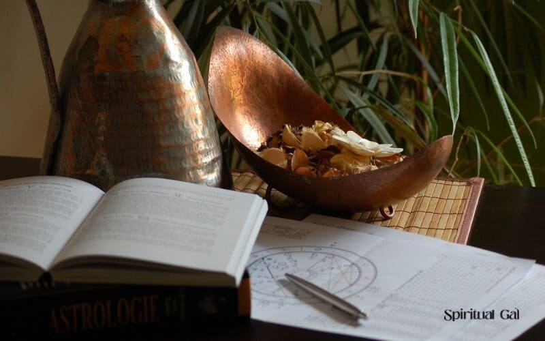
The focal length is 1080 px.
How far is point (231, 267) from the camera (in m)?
1.190
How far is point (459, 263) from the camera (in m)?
1.350
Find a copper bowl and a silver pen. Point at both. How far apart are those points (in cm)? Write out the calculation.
Copper bowl: pixel (293, 102), depth ≈ 170.2 cm
Silver pen: pixel (327, 297), depth ≈ 125.7 cm
Gap across the image ≈ 25.7 cm
Depth gap = 170.2 - 125.7 = 44.5 cm
Total distance = sqrt(gap across the image^2 + depth gap^2) = sqrt(25.7^2 + 44.5^2) = 51.4 cm
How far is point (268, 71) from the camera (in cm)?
169.8
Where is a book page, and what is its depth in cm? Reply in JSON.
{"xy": [166, 225], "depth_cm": 125.4}
